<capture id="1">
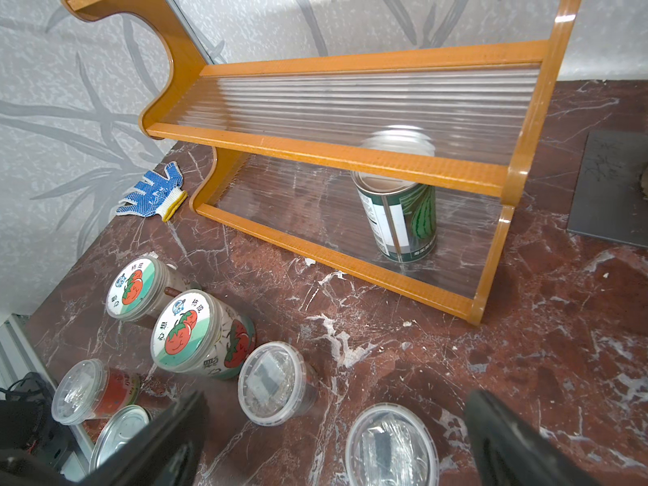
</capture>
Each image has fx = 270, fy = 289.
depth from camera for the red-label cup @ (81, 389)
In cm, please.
35.3

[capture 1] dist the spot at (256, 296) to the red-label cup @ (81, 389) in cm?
23.3

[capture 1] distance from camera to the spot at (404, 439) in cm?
20.7

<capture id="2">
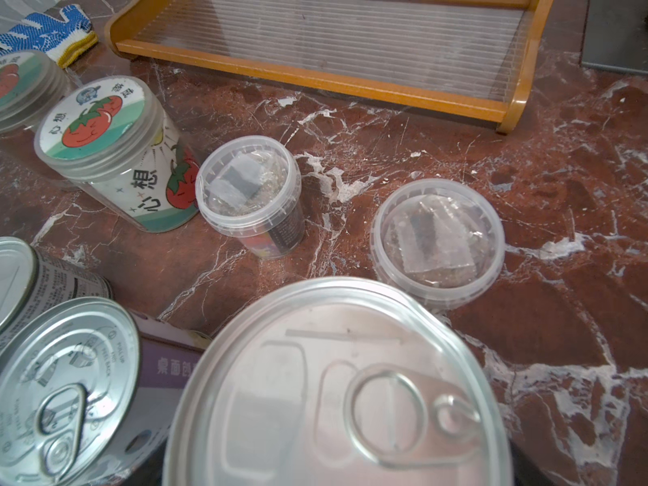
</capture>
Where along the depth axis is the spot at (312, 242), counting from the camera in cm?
22.7

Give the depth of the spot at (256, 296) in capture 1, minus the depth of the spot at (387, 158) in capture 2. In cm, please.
14.7

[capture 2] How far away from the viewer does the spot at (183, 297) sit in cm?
22.4

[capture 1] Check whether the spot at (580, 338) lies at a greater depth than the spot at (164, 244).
No.

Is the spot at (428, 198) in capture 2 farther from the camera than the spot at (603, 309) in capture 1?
No.

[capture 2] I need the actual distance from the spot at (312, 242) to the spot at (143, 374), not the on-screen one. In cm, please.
13.6

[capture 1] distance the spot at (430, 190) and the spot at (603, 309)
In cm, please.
19.6

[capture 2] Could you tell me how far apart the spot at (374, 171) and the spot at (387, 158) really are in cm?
1.8

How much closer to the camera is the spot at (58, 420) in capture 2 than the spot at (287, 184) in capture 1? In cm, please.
36.9

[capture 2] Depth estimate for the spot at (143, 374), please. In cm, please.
12.4

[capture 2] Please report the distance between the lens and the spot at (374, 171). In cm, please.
25.0

